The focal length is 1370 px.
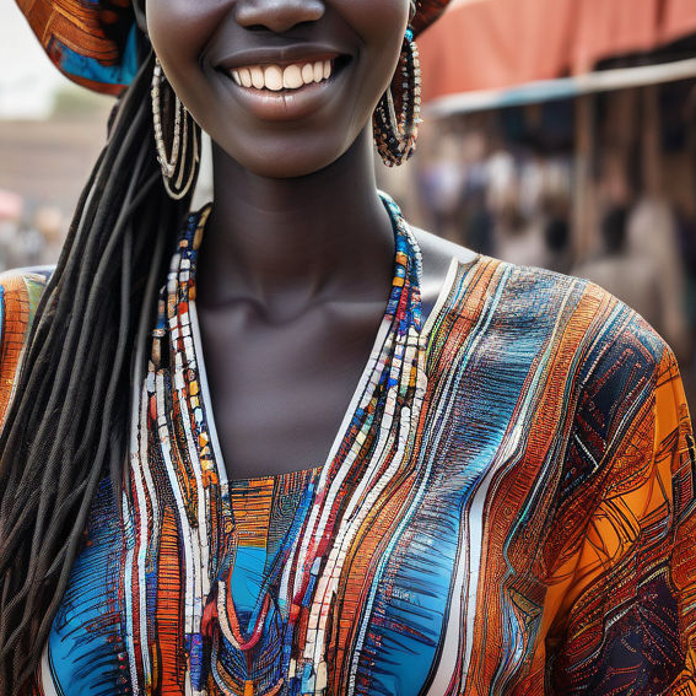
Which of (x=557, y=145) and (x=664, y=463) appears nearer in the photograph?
(x=664, y=463)

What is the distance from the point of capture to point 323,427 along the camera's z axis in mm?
1510

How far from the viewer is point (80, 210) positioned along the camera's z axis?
1656mm

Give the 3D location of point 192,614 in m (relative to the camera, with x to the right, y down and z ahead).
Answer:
(-0.16, 0.27, 1.39)

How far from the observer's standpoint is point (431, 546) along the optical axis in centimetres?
140

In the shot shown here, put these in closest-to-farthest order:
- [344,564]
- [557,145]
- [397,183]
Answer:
[344,564]
[557,145]
[397,183]

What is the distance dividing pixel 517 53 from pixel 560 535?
8.32m

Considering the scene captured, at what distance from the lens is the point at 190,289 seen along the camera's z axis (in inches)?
63.5

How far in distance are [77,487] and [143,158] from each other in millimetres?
430

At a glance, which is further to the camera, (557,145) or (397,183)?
(397,183)

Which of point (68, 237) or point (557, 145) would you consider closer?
point (68, 237)

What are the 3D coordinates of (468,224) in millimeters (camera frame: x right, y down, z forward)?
(1186, -1224, 13530)

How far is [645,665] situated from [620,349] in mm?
332

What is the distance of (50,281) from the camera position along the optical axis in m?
1.58

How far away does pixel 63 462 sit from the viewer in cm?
146

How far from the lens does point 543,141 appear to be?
1122 cm

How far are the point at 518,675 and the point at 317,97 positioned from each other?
0.62m

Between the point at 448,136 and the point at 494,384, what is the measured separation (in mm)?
13263

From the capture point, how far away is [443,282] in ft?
5.30

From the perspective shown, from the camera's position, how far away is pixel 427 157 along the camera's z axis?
17974mm

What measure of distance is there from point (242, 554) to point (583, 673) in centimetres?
39

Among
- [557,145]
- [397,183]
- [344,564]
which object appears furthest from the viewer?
[397,183]

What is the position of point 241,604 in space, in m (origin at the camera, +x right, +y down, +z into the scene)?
(-0.11, 0.26, 1.41)
